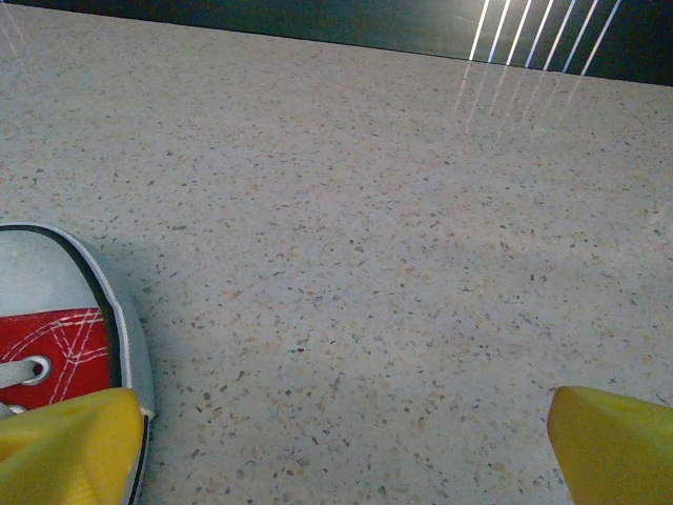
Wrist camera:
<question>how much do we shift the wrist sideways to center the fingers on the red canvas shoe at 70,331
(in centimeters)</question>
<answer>left: 9.5</answer>
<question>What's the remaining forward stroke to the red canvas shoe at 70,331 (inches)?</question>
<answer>1.9</answer>
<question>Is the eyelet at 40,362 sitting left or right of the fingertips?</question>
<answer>left</answer>
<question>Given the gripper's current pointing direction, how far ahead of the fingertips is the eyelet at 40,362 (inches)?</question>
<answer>1.4</answer>
